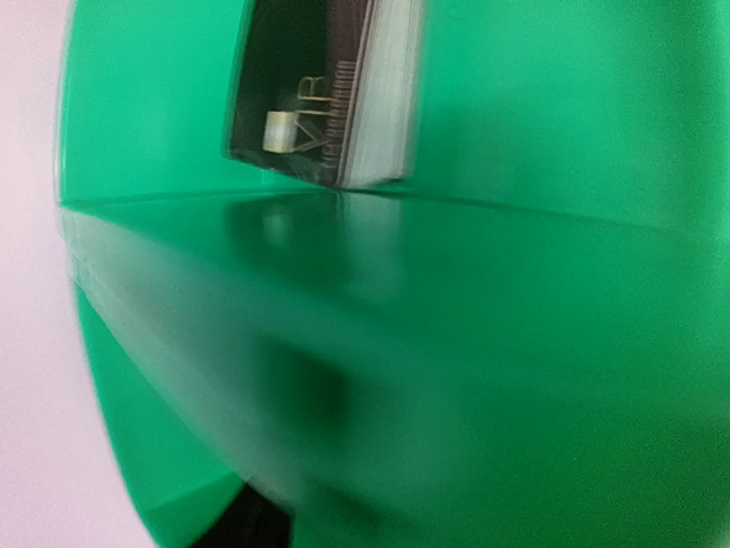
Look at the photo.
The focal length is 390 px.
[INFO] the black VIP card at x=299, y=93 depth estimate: 8.8 cm
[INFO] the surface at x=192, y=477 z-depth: 13.6 cm
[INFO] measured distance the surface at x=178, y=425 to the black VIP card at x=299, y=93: 12.2 cm
